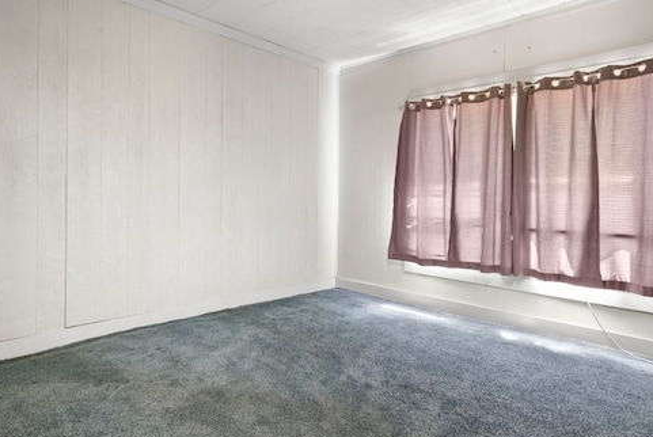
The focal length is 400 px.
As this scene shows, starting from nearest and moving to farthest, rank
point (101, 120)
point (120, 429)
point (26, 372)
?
point (120, 429) < point (26, 372) < point (101, 120)

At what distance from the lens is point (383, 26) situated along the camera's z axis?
11.0 ft

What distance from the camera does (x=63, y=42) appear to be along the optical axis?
2.63 m

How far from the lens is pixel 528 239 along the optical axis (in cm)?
301

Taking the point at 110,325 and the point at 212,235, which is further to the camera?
the point at 212,235

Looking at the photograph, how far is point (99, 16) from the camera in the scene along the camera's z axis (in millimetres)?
2776

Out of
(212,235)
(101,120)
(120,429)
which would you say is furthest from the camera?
(212,235)

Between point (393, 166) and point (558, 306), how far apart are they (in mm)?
1910

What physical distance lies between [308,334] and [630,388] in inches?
76.9

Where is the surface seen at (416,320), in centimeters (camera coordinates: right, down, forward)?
(75, 85, 333)

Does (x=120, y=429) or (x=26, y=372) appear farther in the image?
(x=26, y=372)

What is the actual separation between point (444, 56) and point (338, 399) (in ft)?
10.0

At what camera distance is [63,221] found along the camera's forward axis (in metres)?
2.69

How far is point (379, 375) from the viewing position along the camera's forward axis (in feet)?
7.47

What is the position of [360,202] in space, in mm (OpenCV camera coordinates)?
(378, -178, 4306)

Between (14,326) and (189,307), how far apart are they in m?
1.14

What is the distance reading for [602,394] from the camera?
6.76 ft

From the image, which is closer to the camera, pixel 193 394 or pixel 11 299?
pixel 193 394

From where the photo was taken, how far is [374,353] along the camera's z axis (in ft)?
8.54

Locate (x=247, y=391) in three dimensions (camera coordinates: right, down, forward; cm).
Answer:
(-40, 88, 208)

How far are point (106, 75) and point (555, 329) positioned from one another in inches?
148

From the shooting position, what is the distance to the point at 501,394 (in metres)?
2.06

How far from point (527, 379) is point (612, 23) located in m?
2.46
